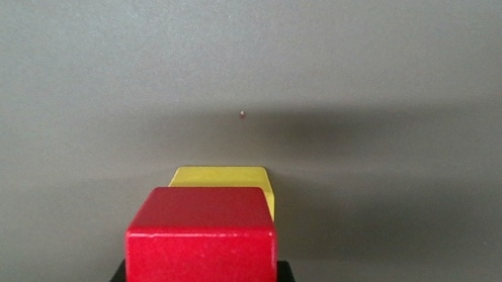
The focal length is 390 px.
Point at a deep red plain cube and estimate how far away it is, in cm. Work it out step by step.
Location: (200, 244)
Edges: (127, 274), (275, 274)
Span in the image = 275 - 127 = 148 px
Real span ≈ 4.9 cm
Distance = focal length · real span / span in the image = 390 · 4.9 / 148 = 12.9 cm
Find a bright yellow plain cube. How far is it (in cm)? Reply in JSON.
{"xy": [200, 176], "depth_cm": 20.0}
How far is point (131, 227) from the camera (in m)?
0.130
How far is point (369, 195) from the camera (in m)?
0.218
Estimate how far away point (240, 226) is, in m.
0.130
